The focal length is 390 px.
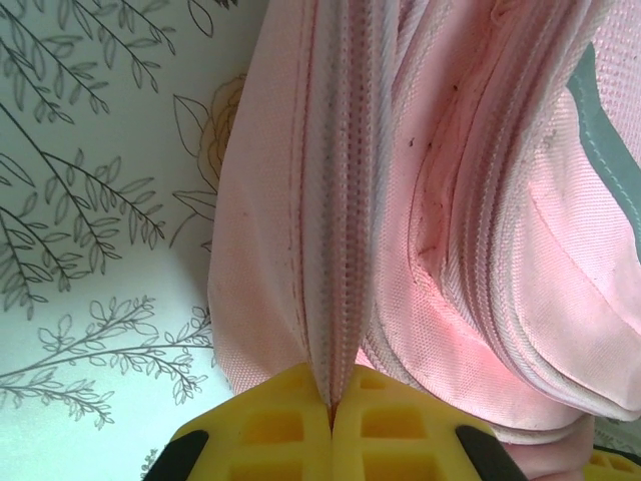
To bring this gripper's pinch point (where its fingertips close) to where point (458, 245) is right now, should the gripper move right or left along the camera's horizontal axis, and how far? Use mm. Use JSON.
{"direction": "right", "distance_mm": 37}

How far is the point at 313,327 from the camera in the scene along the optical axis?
0.077 metres

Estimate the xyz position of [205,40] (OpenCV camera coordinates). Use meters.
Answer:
(-0.031, -0.052, 0.100)

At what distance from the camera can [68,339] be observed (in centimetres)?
9.6

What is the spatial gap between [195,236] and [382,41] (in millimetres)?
73

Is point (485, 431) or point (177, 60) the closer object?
point (485, 431)

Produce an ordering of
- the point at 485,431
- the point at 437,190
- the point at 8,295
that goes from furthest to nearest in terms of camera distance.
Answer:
the point at 437,190 > the point at 8,295 > the point at 485,431

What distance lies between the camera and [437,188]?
115 millimetres

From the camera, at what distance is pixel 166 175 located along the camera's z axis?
102mm

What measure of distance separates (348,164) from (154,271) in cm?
6.6

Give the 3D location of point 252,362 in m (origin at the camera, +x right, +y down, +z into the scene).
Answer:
(-0.021, 0.036, 0.115)

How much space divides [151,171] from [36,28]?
3.6 centimetres

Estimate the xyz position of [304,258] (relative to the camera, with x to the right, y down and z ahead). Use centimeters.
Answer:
(-0.4, 0.3, 7.7)

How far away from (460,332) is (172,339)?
94 mm

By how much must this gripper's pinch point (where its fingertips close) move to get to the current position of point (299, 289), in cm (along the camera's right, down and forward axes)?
(-0.7, -2.5, -1.5)

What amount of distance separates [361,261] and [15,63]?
79mm

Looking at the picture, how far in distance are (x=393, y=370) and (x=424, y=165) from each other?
0.064 metres

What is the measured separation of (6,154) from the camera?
0.263 feet

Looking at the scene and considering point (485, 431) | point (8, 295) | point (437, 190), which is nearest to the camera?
point (485, 431)

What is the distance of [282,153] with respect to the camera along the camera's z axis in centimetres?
7.9

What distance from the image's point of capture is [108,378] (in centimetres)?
10.5

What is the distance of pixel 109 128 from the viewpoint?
91 millimetres

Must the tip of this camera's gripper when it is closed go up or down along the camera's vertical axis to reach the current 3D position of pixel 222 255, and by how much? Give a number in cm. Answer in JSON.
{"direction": "up", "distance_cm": 3.1}

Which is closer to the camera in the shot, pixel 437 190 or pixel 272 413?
pixel 272 413

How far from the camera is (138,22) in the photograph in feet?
0.293

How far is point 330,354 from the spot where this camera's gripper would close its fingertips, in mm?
20

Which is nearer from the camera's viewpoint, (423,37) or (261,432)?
(261,432)
